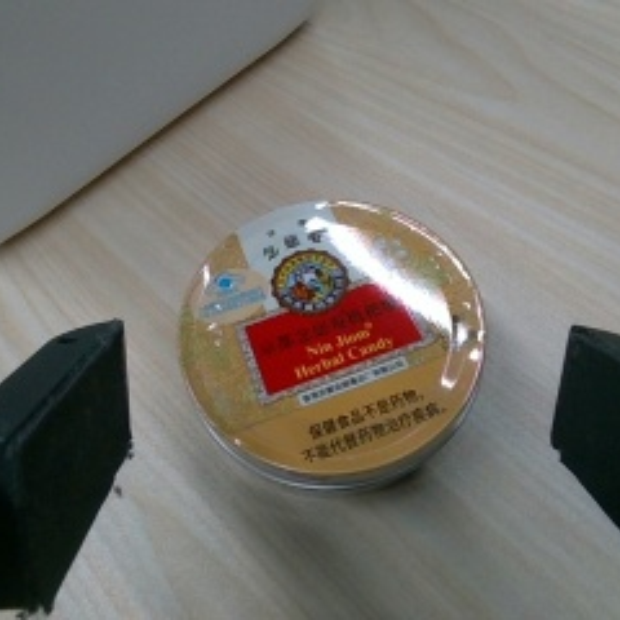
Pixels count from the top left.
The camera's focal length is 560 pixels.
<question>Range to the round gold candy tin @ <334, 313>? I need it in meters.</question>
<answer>About 0.129 meters</answer>
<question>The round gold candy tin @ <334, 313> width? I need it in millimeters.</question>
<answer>About 67 millimeters</answer>
